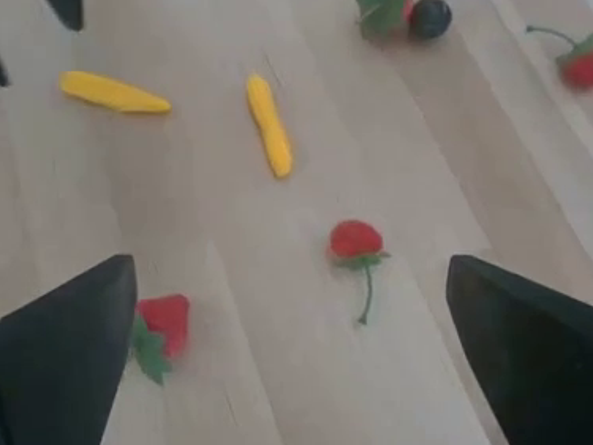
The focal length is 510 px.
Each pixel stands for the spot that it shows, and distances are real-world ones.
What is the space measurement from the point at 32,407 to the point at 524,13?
37.2cm

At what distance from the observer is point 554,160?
310mm

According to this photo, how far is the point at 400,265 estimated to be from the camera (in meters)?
0.281

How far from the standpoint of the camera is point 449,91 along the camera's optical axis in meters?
0.320

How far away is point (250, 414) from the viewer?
24.9cm

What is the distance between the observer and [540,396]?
3.33 inches

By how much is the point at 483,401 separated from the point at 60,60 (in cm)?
30.7

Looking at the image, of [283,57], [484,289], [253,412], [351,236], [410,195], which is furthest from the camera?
[283,57]

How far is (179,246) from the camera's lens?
27.3 cm

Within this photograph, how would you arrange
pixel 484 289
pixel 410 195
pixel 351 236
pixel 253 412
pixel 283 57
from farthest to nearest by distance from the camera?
pixel 283 57
pixel 410 195
pixel 351 236
pixel 253 412
pixel 484 289

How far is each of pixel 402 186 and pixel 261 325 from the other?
0.112 metres

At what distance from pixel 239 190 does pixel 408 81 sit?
12.7 centimetres

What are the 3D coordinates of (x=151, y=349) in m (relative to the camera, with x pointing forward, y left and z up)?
(0.232, 0.067, -0.058)

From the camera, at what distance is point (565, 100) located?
32.4 centimetres

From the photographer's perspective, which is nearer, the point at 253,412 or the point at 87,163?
the point at 253,412

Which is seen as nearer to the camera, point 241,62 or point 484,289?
point 484,289

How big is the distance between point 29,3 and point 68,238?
0.555 ft

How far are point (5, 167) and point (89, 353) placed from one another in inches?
9.52

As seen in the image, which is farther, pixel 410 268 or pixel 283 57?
pixel 283 57

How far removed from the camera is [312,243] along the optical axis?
280mm

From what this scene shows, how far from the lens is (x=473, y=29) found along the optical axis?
13.28 inches

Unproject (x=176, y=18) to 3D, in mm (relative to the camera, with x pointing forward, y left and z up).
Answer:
(321, 79, 133)

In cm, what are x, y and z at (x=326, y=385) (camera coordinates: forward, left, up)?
(25.7, -1.4, -8.0)
